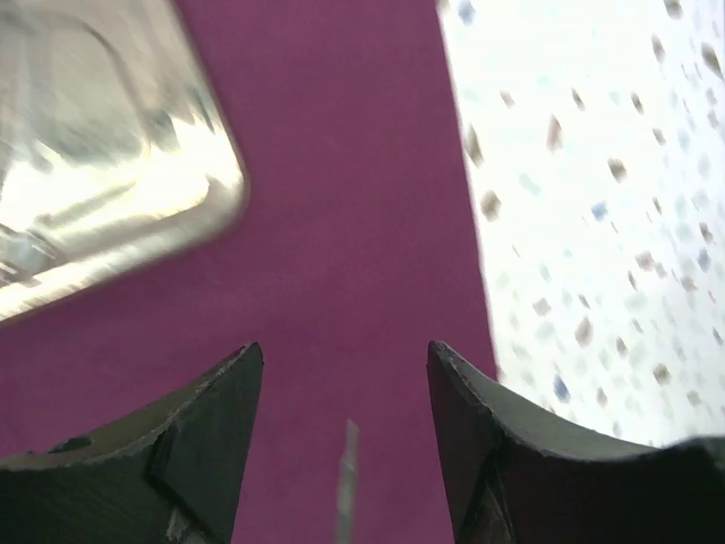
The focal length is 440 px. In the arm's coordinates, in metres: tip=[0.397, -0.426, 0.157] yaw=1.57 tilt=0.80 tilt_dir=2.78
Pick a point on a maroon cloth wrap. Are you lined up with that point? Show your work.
Maroon cloth wrap: pixel (340, 204)
Where the gripper would land if it went straight down: (277, 292)
Gap right in the picture ≈ 0.041 m
Gap up in the picture ≈ 0.055 m
Picture right, in the arm's axes = (cos(yaw), sin(yaw)) = (cos(1.57), sin(1.57)) = (0.001, 1.000)
Picture up, in the arm's axes = (-sin(yaw), cos(yaw)) = (-1.000, 0.001)
Move = gap right × picture right + gap up × picture up = 0.041 × (0.001, 1.000) + 0.055 × (-1.000, 0.001) = (-0.055, 0.041) m
New position = tip + move = (0.397, -0.426) + (-0.055, 0.041) = (0.342, -0.385) m
Distance to move = √((-0.055)² + 0.041²) = 0.069 m
Lined up (within 0.02 m)? 0.069 ≥ 0.02, so no
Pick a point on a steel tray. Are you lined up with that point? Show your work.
Steel tray: pixel (102, 192)
Where the gripper would land if it went straight down: (277, 292)
Gap right in the picture ≈ -0.093 m
Gap up in the picture ≈ 0.059 m
Picture right, in the arm's axes = (cos(yaw), sin(yaw)) = (cos(1.57), sin(1.57)) = (0.001, 1.000)
Picture up, in the arm's axes = (-sin(yaw), cos(yaw)) = (-1.000, 0.001)
Move = gap right × picture right + gap up × picture up = -0.093 × (0.001, 1.000) + 0.059 × (-1.000, 0.001) = (-0.059, -0.093) m
New position = tip + move = (0.397, -0.426) + (-0.059, -0.093) = (0.338, -0.519) m
Distance to move = √((-0.059)² + (-0.093)²) = 0.110 m
Lined up (within 0.02 m)? 0.110 ≥ 0.02, so no
